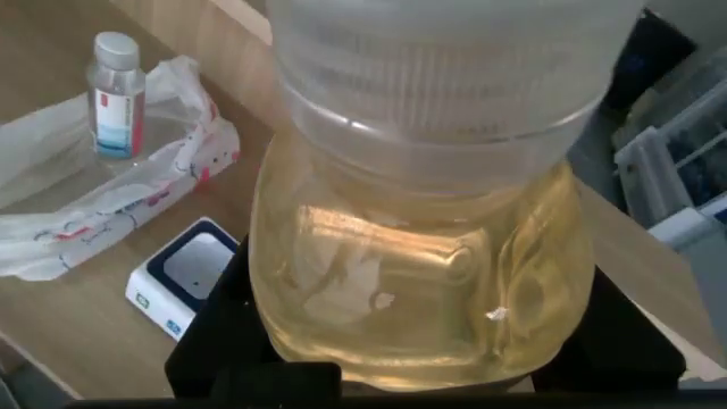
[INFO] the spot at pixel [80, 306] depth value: 39.4 cm
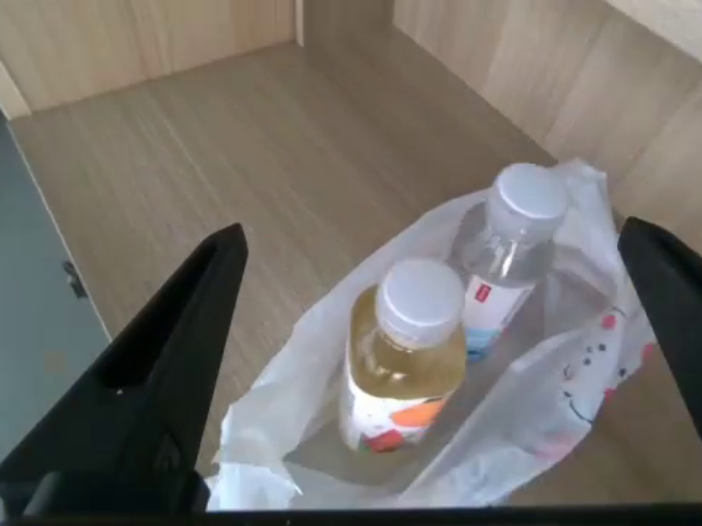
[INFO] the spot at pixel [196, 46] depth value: 55.8 cm
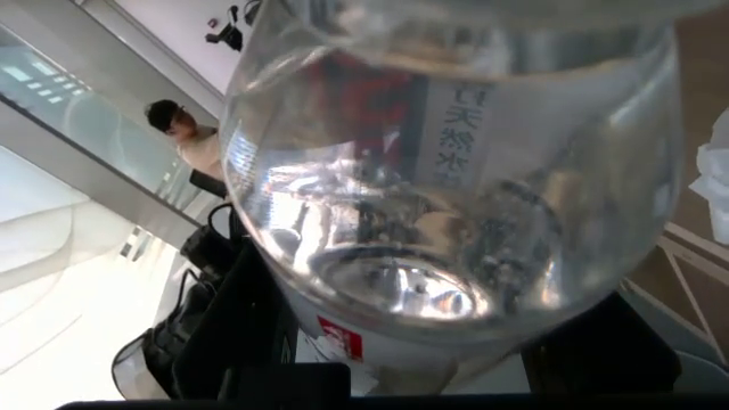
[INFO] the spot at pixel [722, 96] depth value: 52.1 cm
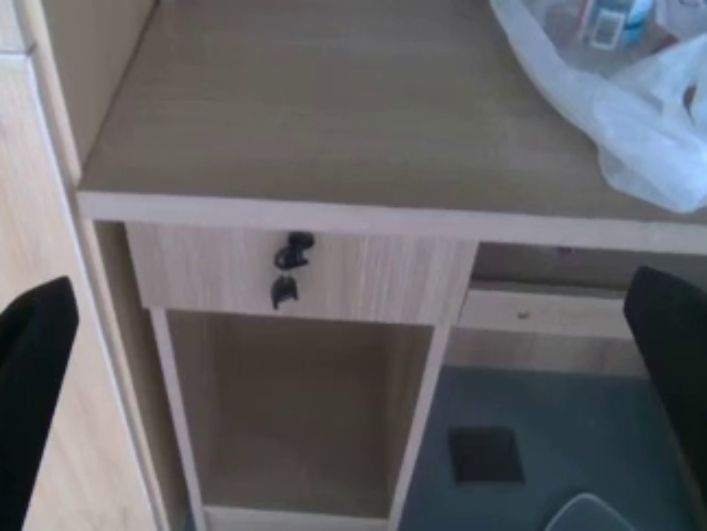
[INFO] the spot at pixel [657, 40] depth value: 68.5 cm
